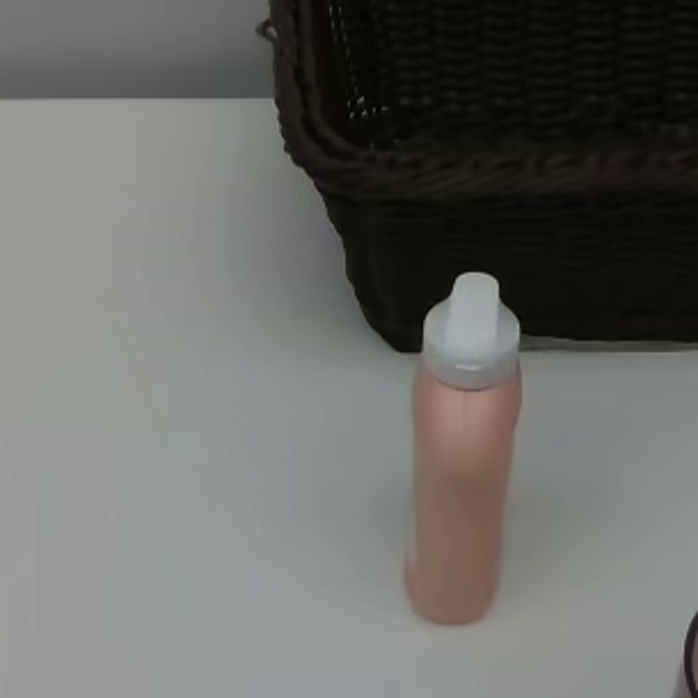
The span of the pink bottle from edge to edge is 3.0cm.
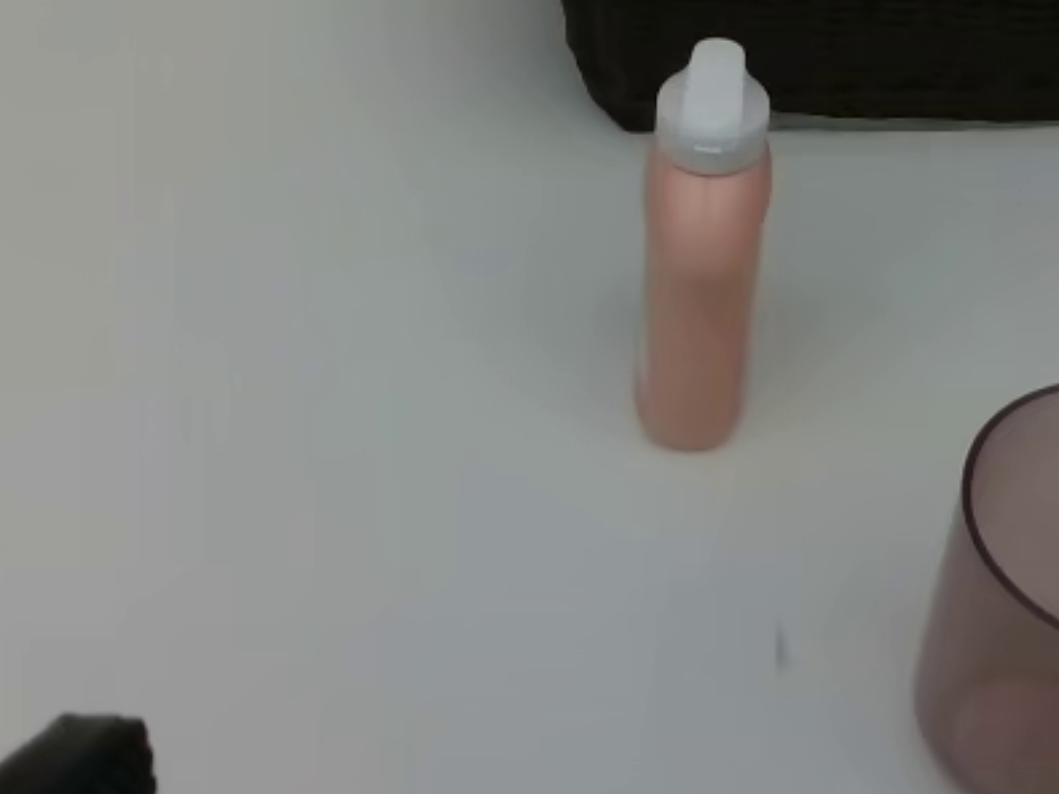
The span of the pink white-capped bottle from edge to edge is 3.0cm.
